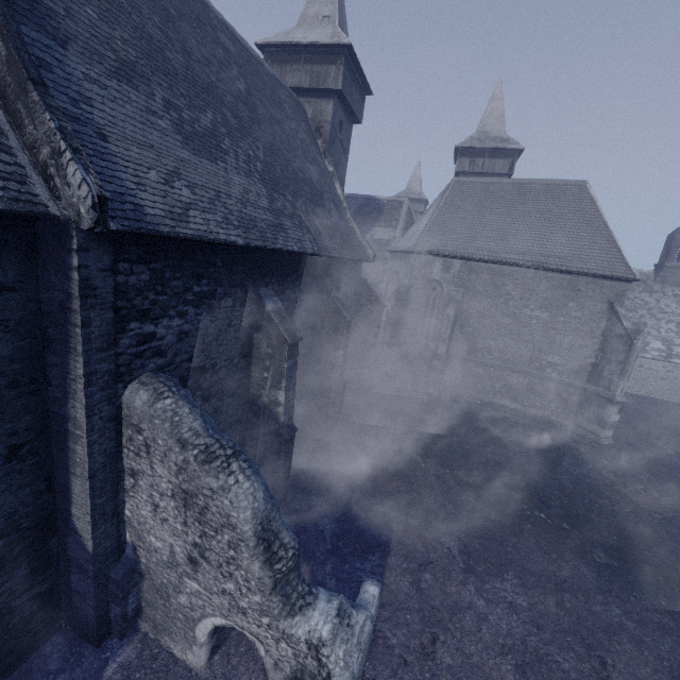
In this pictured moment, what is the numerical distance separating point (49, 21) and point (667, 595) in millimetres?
16464

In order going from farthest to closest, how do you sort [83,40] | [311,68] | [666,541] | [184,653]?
[311,68] → [666,541] → [184,653] → [83,40]

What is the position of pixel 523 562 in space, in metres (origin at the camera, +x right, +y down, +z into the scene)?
(4.72, 5.73, 8.75)

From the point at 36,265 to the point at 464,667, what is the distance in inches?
375

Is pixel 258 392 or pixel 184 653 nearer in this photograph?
pixel 184 653

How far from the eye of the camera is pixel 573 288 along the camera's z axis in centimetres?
1584

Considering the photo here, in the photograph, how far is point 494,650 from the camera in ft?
21.6

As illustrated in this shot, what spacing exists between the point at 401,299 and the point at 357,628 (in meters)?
15.9

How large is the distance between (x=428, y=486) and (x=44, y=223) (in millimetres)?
11527

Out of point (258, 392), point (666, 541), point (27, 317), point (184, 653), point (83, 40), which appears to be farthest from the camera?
point (666, 541)

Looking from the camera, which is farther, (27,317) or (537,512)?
(537,512)

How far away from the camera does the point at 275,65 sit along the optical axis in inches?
597

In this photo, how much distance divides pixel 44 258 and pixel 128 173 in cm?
159

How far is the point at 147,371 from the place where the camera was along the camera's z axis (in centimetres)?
556

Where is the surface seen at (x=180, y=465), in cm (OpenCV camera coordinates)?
(-232, 183, 493)

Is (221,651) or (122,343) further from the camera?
(221,651)

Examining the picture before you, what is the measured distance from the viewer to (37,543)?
5230mm

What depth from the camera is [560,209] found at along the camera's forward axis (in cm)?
1730

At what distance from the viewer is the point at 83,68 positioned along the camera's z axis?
4.89 metres

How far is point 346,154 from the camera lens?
1795cm

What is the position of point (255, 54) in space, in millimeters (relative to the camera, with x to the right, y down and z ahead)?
(-2915, -9846, 11734)

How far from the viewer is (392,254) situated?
21.0 m

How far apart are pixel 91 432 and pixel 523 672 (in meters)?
8.59
